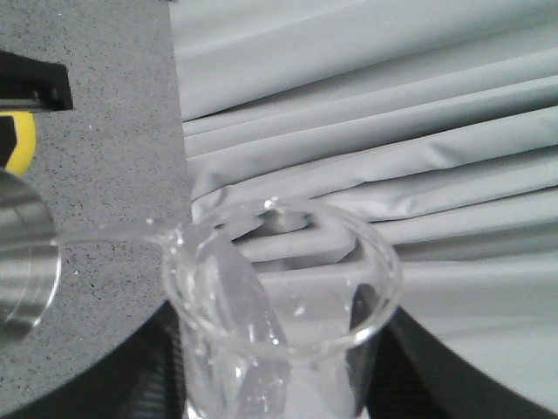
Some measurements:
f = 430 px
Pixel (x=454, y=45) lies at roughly 55.3 cm from the camera.
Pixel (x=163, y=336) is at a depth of 8.6 cm.
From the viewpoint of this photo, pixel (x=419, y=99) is 53.2 cm away.
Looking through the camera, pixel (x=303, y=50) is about 58.5 cm away.
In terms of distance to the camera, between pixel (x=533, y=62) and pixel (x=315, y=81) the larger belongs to pixel (x=315, y=81).
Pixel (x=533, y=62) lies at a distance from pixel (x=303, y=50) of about 27.9 cm.
